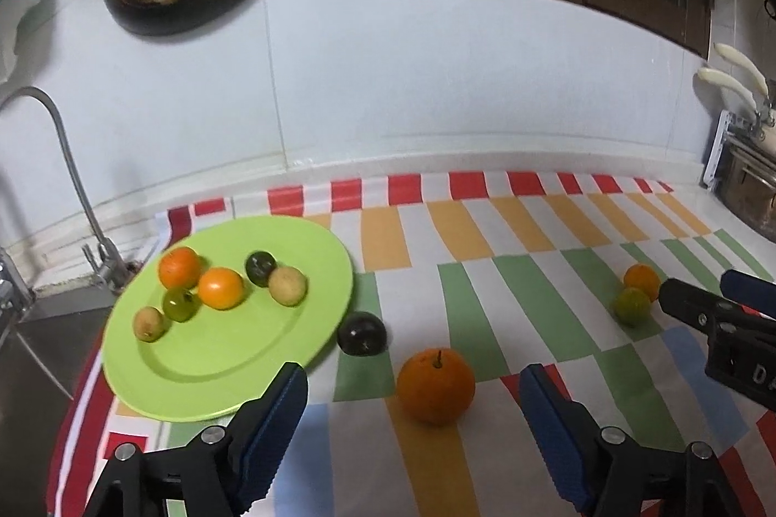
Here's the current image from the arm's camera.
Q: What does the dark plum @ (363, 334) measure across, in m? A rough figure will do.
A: 0.03 metres
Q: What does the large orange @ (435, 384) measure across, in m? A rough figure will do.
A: 0.04 metres
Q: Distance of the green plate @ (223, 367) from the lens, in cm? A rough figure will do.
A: 19 centimetres
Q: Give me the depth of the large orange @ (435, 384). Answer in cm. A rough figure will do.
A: 16 centimetres
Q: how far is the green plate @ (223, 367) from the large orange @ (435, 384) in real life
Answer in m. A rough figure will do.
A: 0.14 metres
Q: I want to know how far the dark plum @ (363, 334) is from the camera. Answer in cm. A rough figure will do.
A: 19 centimetres
